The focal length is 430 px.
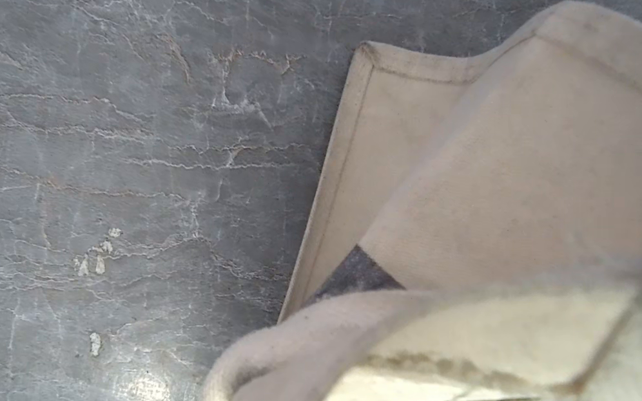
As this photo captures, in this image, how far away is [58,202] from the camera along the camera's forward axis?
9.39 inches

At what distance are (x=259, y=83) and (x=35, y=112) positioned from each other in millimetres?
129

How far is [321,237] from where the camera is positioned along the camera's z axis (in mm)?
269

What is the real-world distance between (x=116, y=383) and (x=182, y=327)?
0.187 ft

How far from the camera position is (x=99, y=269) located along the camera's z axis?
0.804 ft

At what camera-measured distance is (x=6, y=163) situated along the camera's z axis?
23.2cm

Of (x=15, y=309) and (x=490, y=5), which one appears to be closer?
(x=15, y=309)

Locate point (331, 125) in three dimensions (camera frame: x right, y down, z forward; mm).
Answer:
(4, -39, 267)

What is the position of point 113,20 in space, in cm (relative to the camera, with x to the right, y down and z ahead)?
(-11.6, -9.2, 24.0)

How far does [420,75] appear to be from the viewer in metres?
0.27

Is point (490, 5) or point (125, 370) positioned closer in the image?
point (125, 370)

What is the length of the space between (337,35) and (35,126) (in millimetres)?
179

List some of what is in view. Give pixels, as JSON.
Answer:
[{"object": "cream handle strap", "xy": [293, 369]}]

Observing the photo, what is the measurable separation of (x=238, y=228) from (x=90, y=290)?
0.10m

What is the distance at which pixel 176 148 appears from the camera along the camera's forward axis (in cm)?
25.0

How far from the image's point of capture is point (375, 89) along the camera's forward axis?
0.883ft

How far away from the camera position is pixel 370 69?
26.6 centimetres
